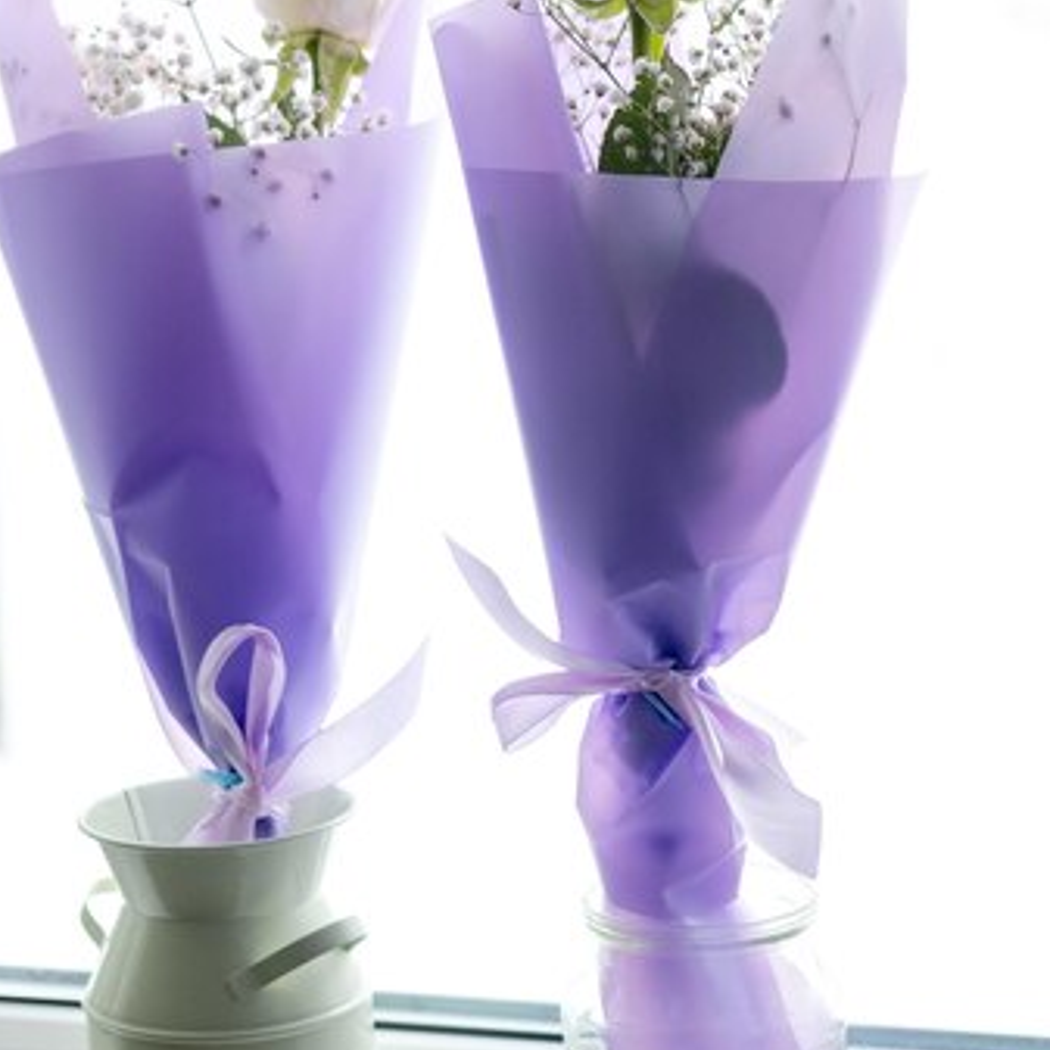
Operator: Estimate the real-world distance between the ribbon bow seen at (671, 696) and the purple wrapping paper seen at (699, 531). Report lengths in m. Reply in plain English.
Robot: About 0.06 metres.
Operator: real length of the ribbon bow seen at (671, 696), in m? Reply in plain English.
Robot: Best guess, 0.16 metres.
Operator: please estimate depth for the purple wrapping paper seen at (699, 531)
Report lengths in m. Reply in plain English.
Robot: The depth is 1.32 metres.
